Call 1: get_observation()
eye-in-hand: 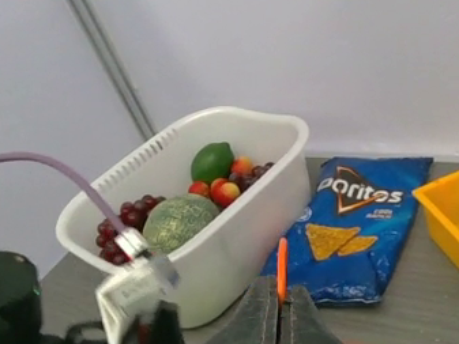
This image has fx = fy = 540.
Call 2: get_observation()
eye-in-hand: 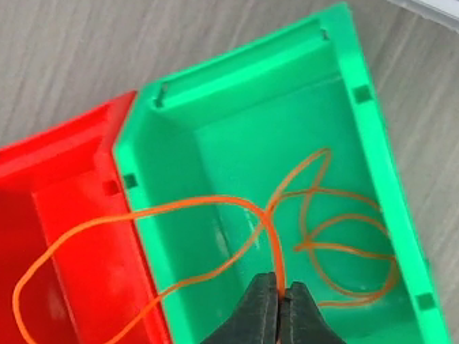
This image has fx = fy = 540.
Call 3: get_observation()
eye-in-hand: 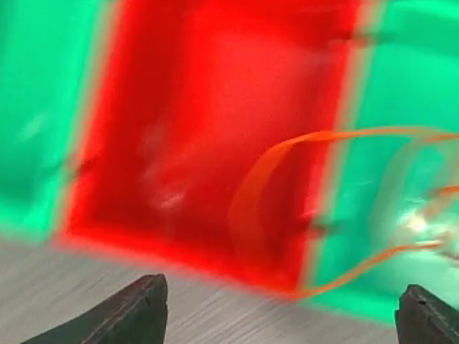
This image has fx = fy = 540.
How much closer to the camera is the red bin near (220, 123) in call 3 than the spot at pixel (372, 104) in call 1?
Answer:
0.536 meters
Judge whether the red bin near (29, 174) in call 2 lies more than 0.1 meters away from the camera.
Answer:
Yep
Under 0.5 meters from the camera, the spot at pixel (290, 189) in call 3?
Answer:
Yep
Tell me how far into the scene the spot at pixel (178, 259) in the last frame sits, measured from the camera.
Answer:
0.245 meters
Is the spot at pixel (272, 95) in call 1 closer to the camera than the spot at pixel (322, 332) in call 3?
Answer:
Nope
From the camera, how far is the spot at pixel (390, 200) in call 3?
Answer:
0.302 meters
